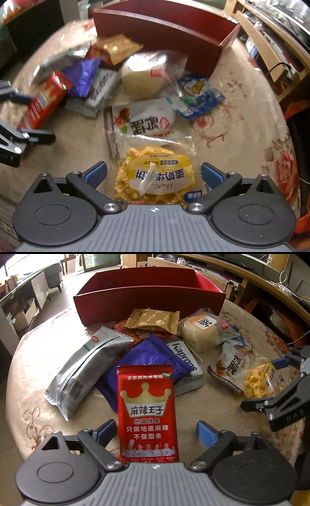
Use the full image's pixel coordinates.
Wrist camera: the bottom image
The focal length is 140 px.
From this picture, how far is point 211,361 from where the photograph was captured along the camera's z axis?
0.663 feet

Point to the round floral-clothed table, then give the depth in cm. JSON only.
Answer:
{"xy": [34, 378], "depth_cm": 17.5}

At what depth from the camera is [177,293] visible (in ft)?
0.670

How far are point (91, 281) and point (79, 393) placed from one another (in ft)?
0.905

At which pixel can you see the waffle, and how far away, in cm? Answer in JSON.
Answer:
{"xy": [255, 380], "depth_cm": 17.1}

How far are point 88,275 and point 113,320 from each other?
216.2cm

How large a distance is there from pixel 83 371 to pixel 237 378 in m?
0.207

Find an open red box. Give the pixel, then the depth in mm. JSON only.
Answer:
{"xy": [151, 298], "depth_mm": 209}

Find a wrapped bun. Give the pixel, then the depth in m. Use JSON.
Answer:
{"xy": [201, 331], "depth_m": 0.182}

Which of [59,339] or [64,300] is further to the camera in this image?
[64,300]

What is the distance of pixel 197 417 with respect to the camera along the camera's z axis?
0.164m

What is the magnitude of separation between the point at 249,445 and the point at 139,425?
8.9 centimetres

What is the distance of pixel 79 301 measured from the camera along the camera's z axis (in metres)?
0.178

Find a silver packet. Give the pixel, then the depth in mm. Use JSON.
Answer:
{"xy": [83, 372], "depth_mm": 153}

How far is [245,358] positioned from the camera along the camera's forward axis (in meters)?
0.199

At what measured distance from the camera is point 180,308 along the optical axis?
0.771 ft

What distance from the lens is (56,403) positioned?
14.9cm

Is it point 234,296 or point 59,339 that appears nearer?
point 59,339

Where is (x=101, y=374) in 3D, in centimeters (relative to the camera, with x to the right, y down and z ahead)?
(-7.0, -1.8, 17.2)

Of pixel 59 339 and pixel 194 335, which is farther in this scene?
pixel 59 339

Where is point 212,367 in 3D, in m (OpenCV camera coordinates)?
(0.079, -0.030, 0.193)

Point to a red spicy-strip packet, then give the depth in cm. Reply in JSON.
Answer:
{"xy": [148, 412], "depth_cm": 12.4}

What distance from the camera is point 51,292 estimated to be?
109.7cm
